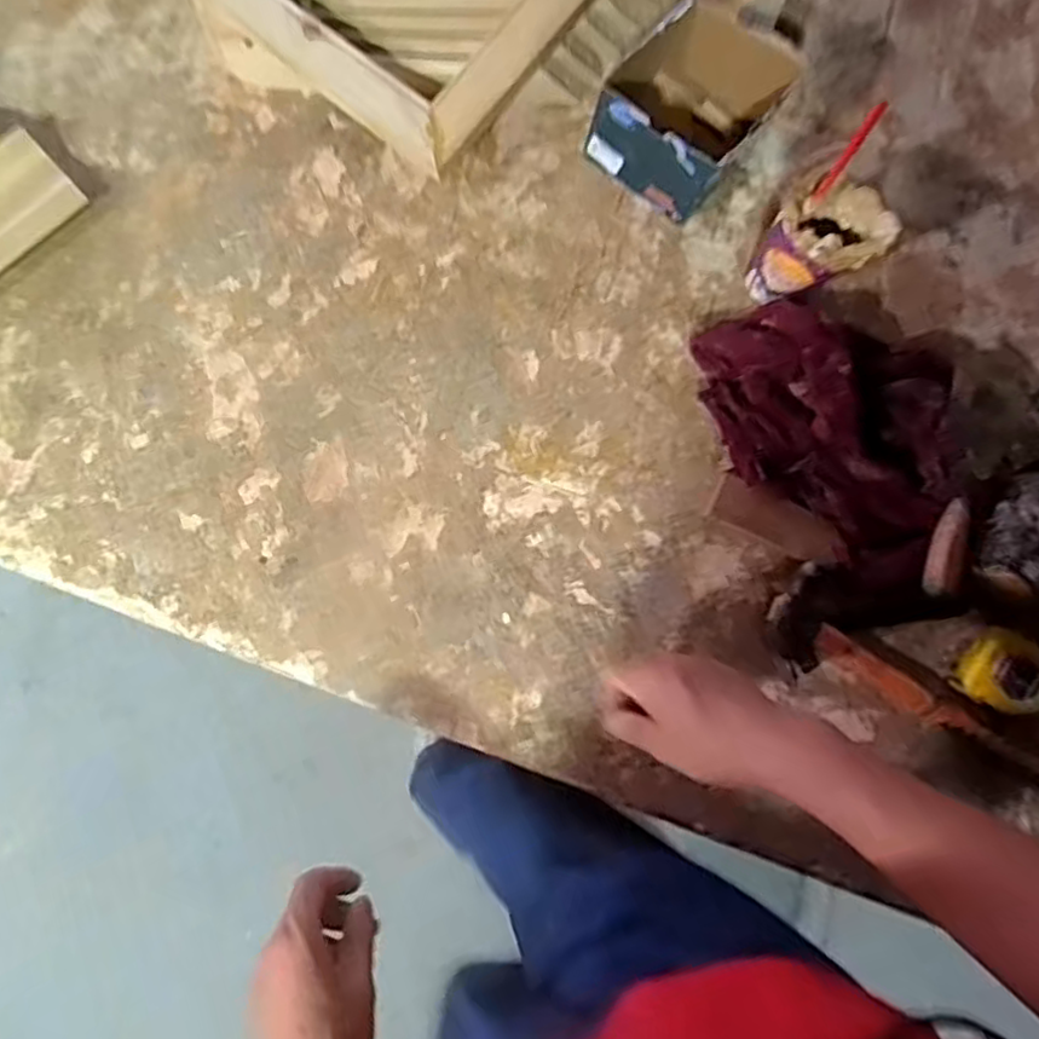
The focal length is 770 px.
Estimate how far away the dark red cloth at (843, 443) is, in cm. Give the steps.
Edges: (856, 326), (858, 584)
Physical size ≈ 23.6 cm
Size in pixels = √((858 - 856)² + (584 - 326)²) = 258 px
Depth = focal length × physical size / size in pixels = 770 × 23.6 / 258 = 70.4 cm
